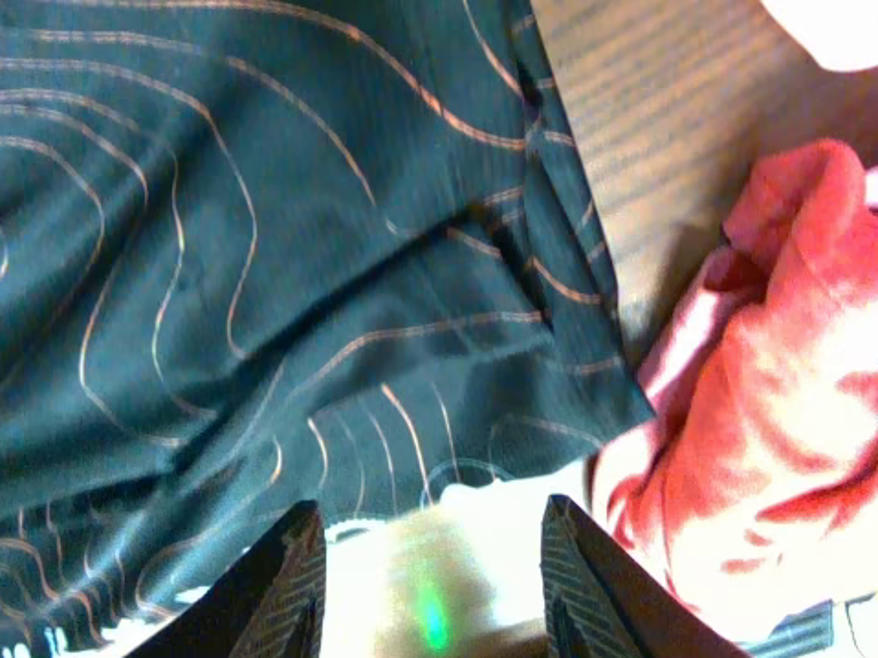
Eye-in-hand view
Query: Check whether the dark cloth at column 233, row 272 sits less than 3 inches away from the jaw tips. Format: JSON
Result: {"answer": false}
